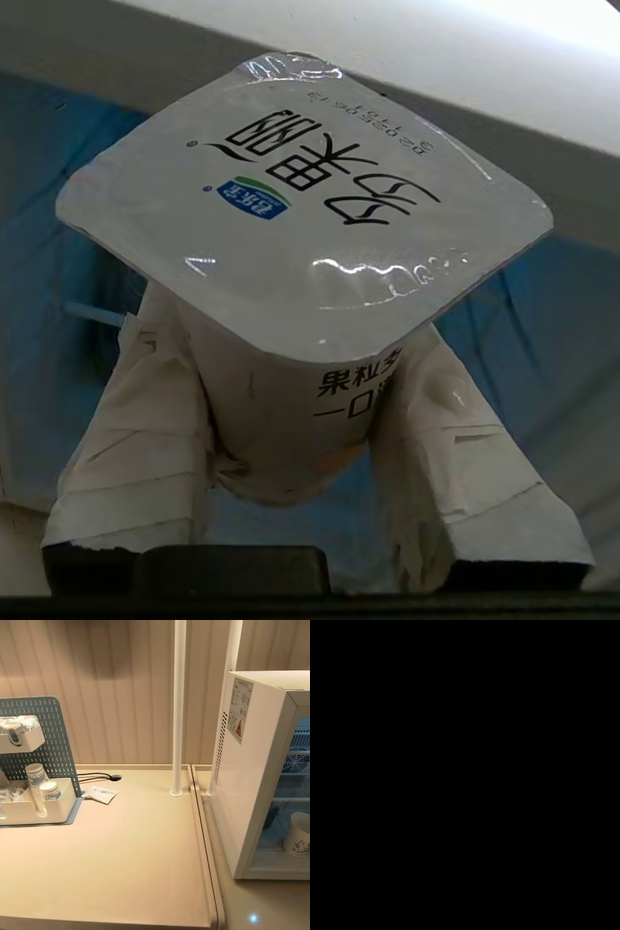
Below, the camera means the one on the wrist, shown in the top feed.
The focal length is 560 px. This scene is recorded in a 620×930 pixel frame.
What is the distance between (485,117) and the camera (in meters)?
0.22

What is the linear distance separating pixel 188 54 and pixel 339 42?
6.7 cm

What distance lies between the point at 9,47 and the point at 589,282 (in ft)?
1.00

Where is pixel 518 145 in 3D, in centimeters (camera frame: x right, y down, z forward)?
(7.9, -6.3, 22.6)

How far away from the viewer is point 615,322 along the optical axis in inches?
11.96

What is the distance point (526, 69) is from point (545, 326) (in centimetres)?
14.8

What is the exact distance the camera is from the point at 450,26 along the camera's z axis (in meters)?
0.29

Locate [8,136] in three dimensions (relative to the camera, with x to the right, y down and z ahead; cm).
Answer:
(-14.5, -8.4, 25.1)

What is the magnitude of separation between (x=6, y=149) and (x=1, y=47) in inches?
2.77

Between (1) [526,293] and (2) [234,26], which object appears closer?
(2) [234,26]

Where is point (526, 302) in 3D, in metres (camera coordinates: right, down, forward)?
(0.135, -0.005, 0.373)

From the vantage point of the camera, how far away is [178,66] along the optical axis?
19.8cm

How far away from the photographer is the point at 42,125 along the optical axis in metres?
0.28

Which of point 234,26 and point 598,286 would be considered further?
point 598,286

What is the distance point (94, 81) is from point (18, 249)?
0.14 meters

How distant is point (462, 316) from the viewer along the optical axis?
17.38 inches

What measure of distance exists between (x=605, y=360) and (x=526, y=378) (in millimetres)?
58

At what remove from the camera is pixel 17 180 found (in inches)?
10.83

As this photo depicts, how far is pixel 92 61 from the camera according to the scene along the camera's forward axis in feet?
0.65

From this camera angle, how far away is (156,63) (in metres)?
0.20
